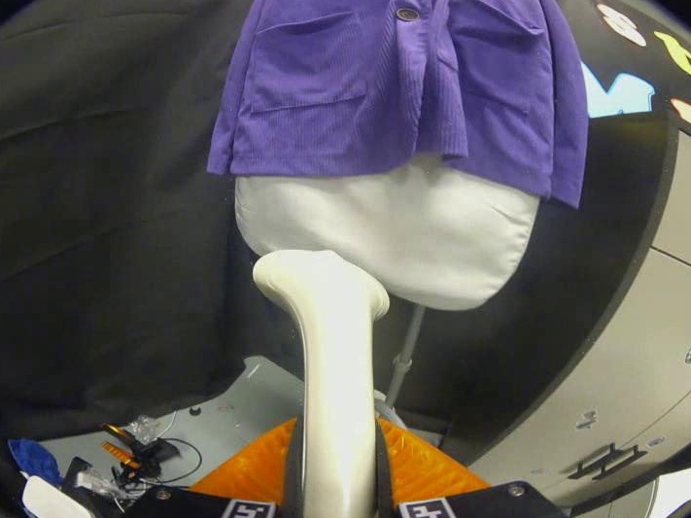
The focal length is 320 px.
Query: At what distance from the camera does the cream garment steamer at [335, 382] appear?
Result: 0.121 meters
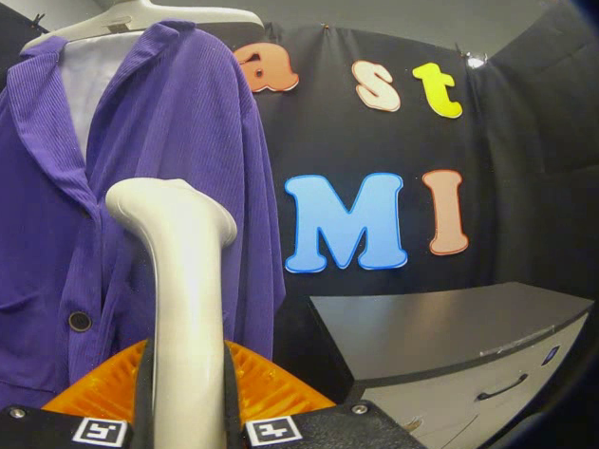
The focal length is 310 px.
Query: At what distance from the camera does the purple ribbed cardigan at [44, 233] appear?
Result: 0.225 meters
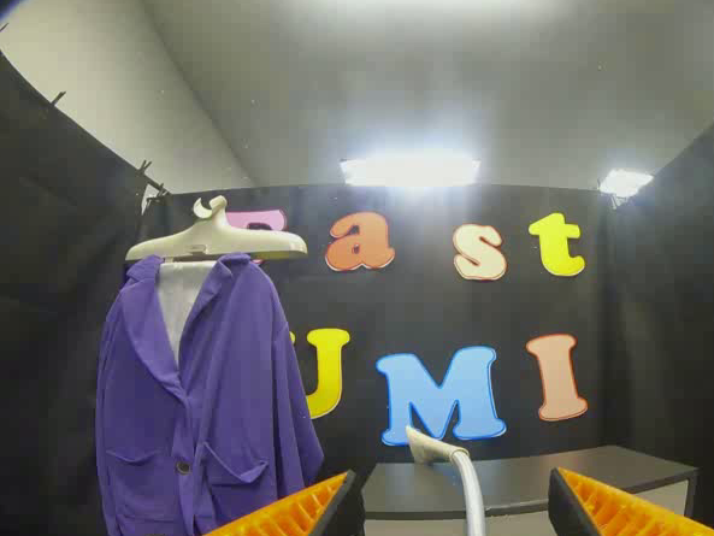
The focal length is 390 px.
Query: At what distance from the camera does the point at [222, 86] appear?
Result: 2.536 meters
